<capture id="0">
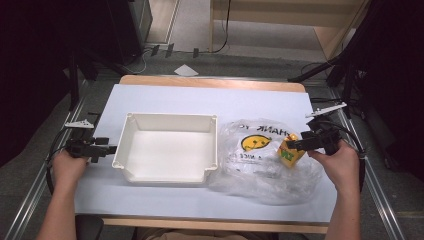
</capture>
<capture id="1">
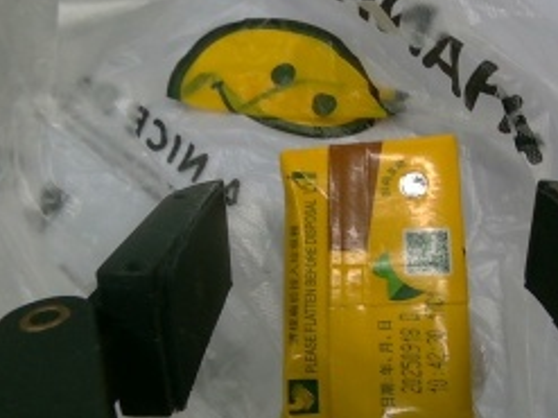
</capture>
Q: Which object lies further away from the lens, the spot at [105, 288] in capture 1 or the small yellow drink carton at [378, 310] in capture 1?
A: The small yellow drink carton at [378, 310] in capture 1
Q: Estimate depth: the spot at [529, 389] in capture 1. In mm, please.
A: Roughly 179 millimeters
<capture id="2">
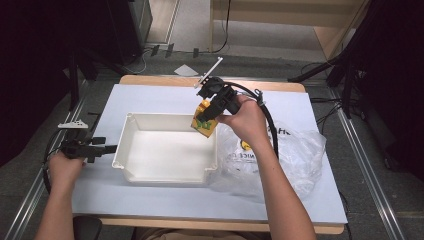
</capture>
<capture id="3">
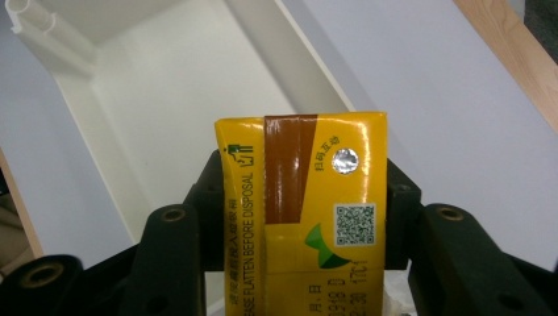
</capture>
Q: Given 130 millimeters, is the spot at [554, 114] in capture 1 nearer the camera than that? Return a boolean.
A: False
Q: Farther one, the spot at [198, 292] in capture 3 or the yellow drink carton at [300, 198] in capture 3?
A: The yellow drink carton at [300, 198] in capture 3
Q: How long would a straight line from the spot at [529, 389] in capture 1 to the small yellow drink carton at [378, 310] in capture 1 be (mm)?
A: Roughly 119 millimeters
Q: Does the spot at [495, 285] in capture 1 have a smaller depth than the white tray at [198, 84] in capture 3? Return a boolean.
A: True
